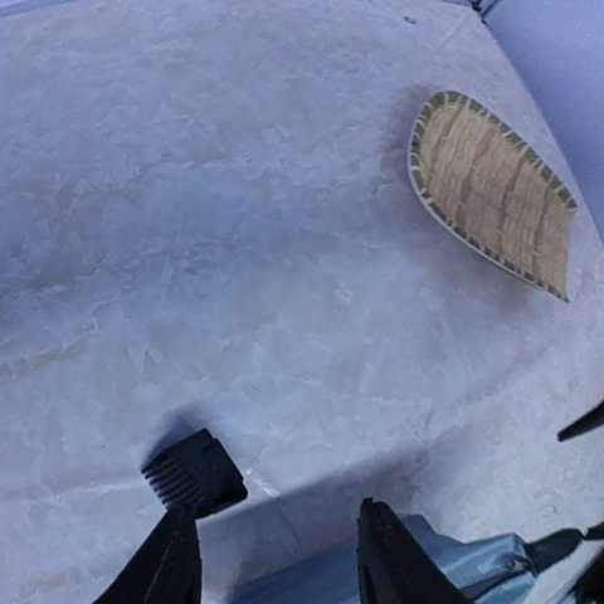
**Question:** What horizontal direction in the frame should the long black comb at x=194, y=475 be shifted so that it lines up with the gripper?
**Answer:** right

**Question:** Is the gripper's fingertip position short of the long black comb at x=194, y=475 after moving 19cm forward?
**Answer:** no

